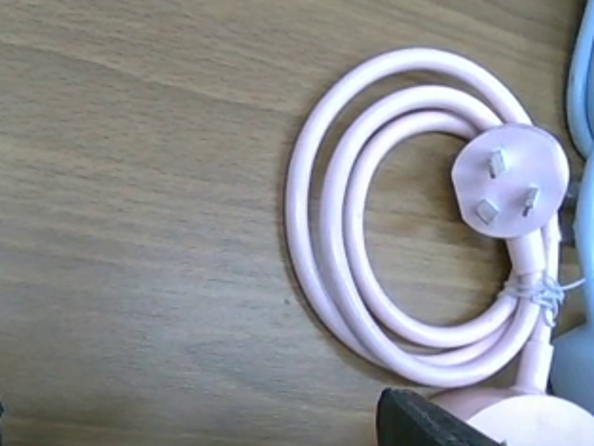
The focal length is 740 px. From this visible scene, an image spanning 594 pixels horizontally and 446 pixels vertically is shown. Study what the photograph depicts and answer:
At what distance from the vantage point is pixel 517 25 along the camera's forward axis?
0.297m

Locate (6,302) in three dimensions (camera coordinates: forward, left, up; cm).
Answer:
(19.5, 7.9, -2.1)

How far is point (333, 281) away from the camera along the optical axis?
0.771ft

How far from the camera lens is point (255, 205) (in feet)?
0.771

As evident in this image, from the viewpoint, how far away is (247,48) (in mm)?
242

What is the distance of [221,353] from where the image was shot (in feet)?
0.730

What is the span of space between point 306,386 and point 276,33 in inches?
4.46

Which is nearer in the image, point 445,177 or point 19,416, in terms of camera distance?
point 19,416

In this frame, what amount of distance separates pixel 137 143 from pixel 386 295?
0.317 ft

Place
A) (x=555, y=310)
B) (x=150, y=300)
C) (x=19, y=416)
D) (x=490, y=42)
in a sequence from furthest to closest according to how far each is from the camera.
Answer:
(x=490, y=42)
(x=555, y=310)
(x=150, y=300)
(x=19, y=416)

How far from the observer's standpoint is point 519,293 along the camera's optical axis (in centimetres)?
26.4

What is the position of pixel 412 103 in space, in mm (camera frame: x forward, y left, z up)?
(258, -37, 39)

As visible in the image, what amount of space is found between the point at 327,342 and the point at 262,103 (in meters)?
0.079

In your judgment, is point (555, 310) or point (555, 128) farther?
point (555, 128)

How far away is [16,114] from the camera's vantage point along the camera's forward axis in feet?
0.671

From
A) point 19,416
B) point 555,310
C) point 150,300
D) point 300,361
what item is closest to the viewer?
point 19,416

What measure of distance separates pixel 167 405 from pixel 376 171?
10.6cm

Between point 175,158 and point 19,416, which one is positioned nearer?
point 19,416

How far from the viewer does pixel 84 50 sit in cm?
21.7

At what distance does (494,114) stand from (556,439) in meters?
0.111

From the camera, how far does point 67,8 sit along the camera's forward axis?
216 millimetres

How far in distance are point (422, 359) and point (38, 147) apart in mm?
138

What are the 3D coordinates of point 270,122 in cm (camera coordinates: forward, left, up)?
(24.2, 0.9, 3.1)
